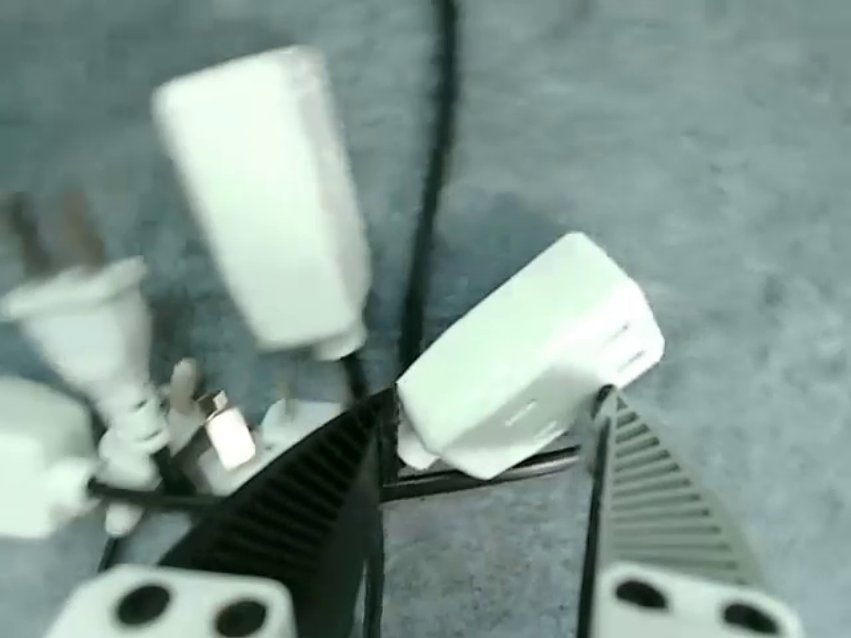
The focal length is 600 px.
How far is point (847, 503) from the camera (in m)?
0.147
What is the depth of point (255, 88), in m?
0.089
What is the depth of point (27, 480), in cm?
12.3
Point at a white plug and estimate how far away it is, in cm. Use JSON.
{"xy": [80, 293], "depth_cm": 10.3}
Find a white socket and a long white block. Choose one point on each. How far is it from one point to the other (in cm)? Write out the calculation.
White socket: pixel (525, 359), depth ~ 10.3 cm
Long white block: pixel (266, 198), depth ~ 9.6 cm
Gap in the image plane ~ 5.0 cm
Depth gap = 10.3 - 9.6 = 0.7 cm
Total distance = sqrt(gap in the image plane**2 + depth gap**2) = sqrt(5.0**2 + 0.7**2) = 5.0 cm
